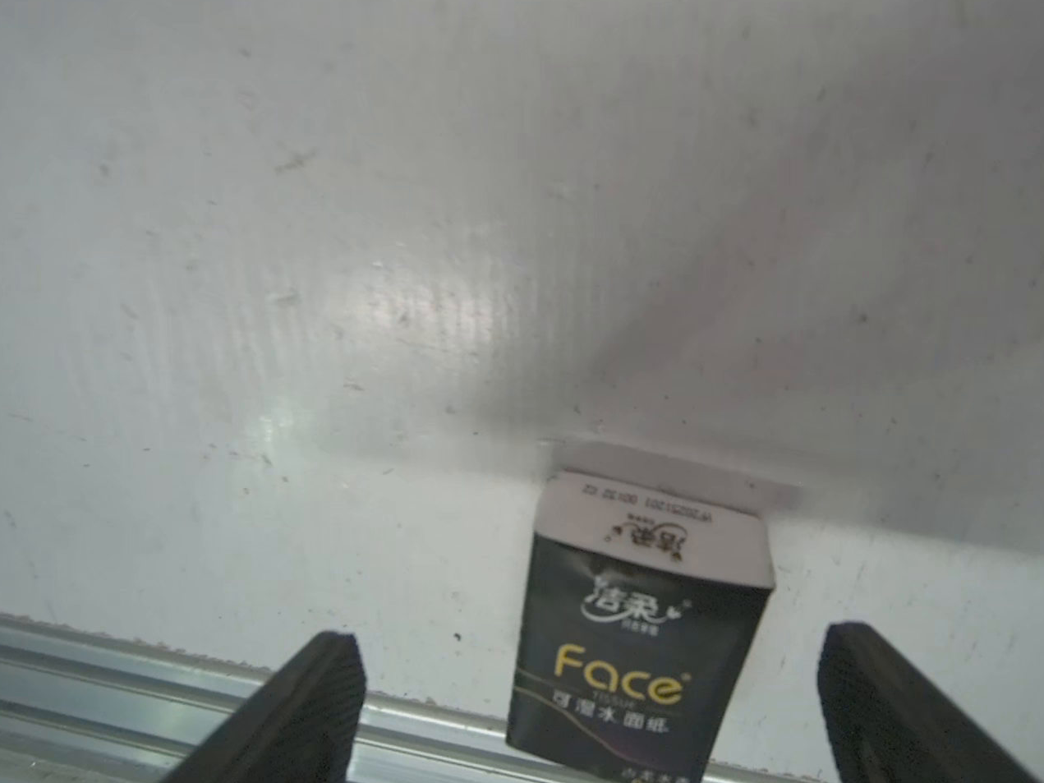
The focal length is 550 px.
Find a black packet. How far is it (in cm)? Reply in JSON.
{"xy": [648, 586], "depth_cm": 10.0}
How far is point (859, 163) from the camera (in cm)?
8.7
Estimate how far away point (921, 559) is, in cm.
11.3
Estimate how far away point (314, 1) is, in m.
0.090
